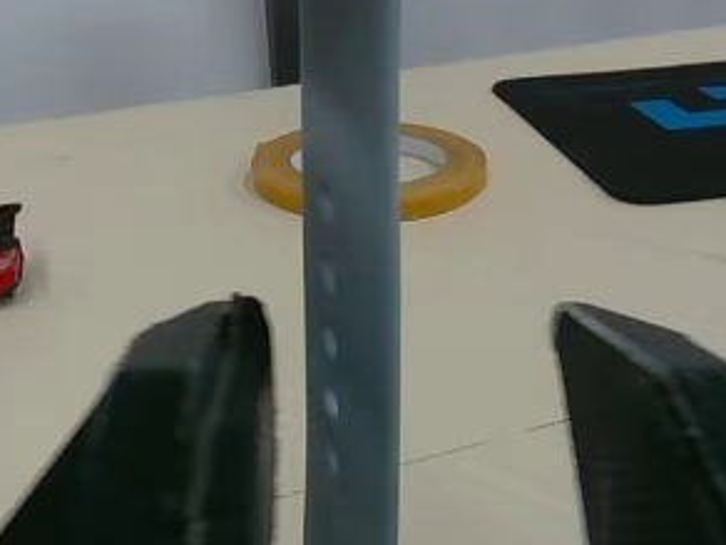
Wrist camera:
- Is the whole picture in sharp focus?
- No, the picture is soft overall, and the gripper fingers are especially blurry.
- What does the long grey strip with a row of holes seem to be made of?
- Rubber or soft plastic
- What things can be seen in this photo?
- Grey strap with holes, roll of tape, black and blue mat, part of a red and black object, dark gripper fingers, pale tabletop
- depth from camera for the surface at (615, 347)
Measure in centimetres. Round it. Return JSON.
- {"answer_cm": 8}
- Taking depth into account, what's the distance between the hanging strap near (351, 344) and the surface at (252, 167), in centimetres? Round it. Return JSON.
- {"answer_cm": 41}
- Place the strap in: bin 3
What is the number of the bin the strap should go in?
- The strap should go in bin 3.
